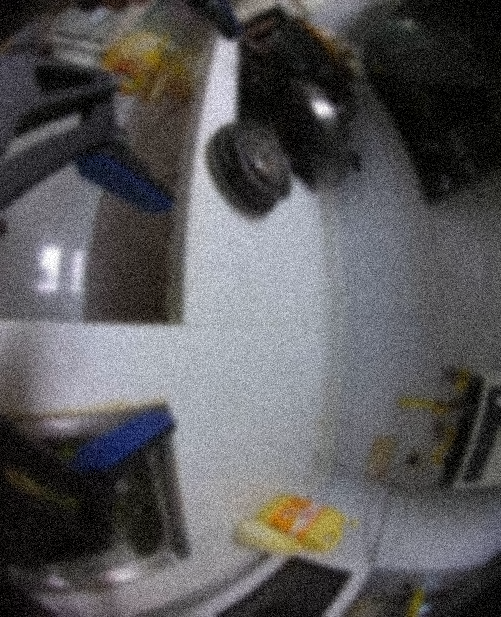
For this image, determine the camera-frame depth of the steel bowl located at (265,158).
415 mm.
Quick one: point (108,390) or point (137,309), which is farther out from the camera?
Point (137,309).
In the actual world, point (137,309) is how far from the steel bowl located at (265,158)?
412 mm.
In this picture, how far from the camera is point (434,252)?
523 mm.
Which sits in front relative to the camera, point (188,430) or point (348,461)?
Point (188,430).
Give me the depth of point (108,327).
244 mm.
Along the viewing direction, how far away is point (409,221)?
572 mm.
